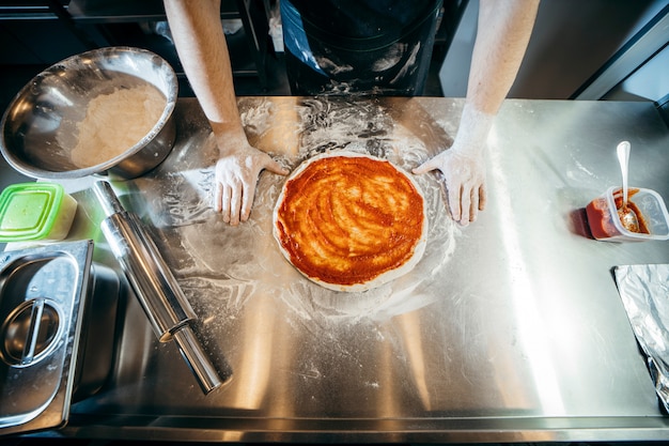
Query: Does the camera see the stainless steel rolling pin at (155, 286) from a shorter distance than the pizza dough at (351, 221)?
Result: yes
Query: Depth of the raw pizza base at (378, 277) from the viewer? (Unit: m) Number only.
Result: 0.711
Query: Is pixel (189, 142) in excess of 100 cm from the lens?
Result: no
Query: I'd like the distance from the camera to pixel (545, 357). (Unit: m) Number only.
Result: 0.667
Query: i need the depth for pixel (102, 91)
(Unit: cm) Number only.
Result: 78.6
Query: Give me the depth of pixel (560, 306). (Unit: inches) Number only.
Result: 27.7
